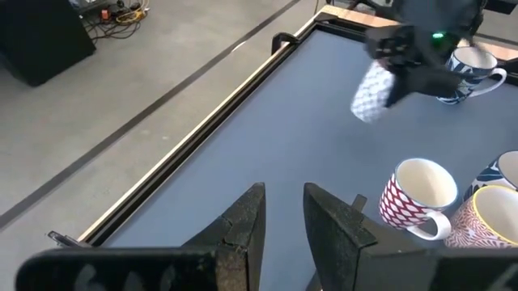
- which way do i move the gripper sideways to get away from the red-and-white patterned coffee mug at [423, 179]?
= left
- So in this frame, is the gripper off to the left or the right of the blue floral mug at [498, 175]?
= left
